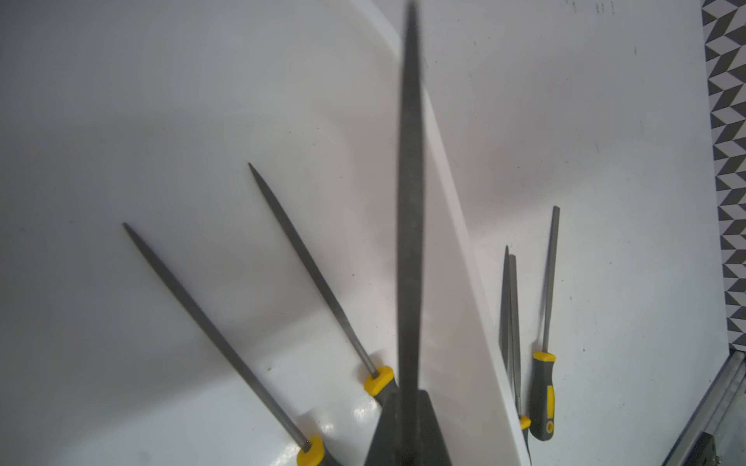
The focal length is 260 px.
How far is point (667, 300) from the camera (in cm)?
34.6
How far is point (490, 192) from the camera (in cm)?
20.5
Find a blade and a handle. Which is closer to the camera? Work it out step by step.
Blade: at (276, 207), depth ≈ 13.2 cm
Handle: at (542, 389), depth ≈ 21.5 cm
Comparison: 13.2 < 21.5
Answer: blade
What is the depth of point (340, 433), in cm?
14.8
